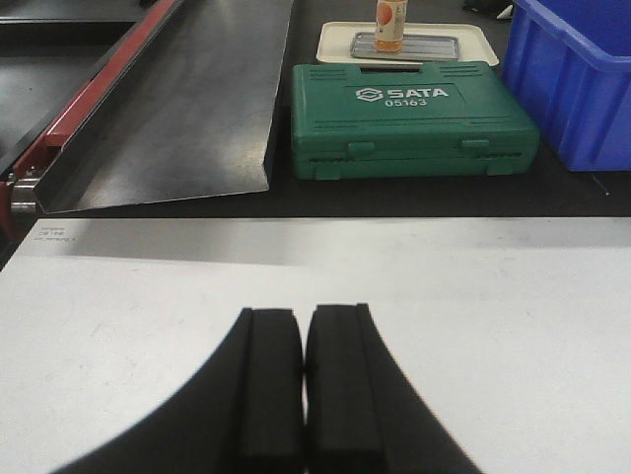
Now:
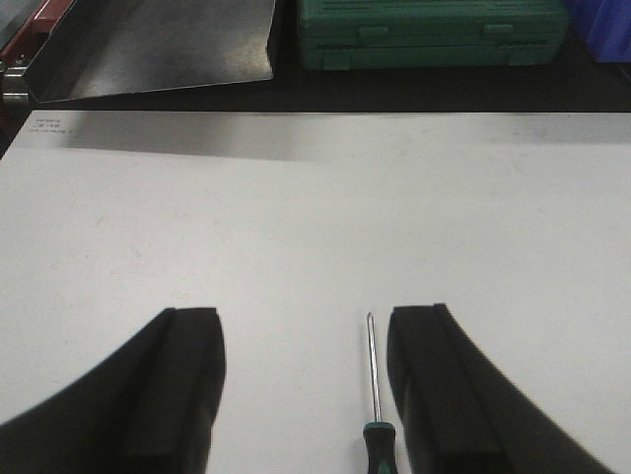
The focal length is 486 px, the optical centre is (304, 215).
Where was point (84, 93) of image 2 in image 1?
[90, 204]
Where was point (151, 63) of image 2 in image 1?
[155, 176]
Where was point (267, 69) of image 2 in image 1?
[263, 181]
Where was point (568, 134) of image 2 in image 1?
[549, 238]
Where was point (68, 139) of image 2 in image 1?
[71, 247]
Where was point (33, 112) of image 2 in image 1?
[38, 220]
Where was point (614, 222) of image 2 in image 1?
[602, 325]
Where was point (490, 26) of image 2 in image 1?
[467, 141]
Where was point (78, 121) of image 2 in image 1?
[81, 229]
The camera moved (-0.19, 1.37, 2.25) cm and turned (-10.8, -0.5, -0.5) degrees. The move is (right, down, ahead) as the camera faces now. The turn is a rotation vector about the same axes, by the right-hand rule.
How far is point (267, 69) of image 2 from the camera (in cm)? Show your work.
Same point in image 1: (263, 181)
Lens distortion: small
Corrected for the turn = (263, 181) rotated by (10.8, 0.5, 0.5) degrees = (267, 86)
Shift in y = 86 − 69 = 17 px
Pixels from centre = 86 − 215 = -129 px
Depth = (focal length × move down − pixels from centre × move ahead) / shift = (486 × 1.37 − (-129) × 2.25) / 17 = (665.82 − (-290.25)) / 17 = 956.07 / 17 = 56.2 cm
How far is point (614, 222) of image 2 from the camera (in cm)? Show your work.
Same point in image 1: (602, 325)
Lens distortion: small
Corrected for the turn = (602, 325) rotated by (10.8, 0.5, 0.5) degrees = (600, 234)
Shift in x = 600 − 614 = -14 px
Pixels from centre = 600 − 304 = 296 px
Depth = (focal length × move right − pixels from centre × move ahead) / shift = (486 × (-0.19) − 296 × 2.25) / (-14) = (-92.34 − 666) / (-14) = -758.34 / (-14) = 54.2 cm
